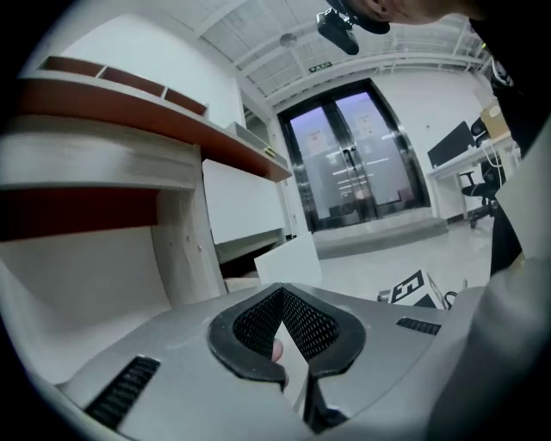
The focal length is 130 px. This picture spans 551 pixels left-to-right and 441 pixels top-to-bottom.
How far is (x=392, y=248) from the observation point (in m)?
1.189

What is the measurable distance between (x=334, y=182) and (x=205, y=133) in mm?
2083

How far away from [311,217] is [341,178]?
0.788m

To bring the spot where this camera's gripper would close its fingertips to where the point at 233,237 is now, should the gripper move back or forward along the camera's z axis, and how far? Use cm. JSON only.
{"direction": "forward", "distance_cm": 7.0}

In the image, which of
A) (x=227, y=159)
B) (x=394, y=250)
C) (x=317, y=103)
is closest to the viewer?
(x=227, y=159)

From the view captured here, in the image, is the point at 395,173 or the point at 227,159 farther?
the point at 395,173

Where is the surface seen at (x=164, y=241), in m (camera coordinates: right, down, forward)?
(-0.262, 0.049, 0.243)

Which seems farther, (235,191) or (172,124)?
(235,191)

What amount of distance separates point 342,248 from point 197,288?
159.8 centimetres

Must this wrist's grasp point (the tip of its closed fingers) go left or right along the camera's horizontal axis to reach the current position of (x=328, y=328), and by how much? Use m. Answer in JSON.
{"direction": "right", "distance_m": 0.019}

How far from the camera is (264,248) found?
344mm

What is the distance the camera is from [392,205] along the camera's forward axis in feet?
4.938

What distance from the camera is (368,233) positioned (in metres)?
1.532

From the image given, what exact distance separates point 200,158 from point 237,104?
1.389 m

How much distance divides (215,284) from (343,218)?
204.1 centimetres

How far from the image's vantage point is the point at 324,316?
0.199ft

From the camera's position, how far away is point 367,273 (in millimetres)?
960

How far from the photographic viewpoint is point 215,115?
74.3 centimetres

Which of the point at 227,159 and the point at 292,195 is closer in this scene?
the point at 227,159

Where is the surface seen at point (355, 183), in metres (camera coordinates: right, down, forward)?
(1.179, -0.567, 1.756)

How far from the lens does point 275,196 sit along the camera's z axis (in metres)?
0.316

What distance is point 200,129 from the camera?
138mm

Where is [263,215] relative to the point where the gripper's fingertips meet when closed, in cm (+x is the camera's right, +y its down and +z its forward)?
(-3.8, -6.3, 14.5)

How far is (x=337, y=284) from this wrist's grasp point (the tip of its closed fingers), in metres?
1.101

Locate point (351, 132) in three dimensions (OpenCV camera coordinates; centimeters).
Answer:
(118.8, -142.8, 169.5)

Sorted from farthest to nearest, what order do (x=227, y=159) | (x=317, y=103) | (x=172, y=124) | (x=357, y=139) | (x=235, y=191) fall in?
(x=317, y=103) > (x=357, y=139) > (x=227, y=159) > (x=235, y=191) > (x=172, y=124)

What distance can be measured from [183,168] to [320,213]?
2.070 m
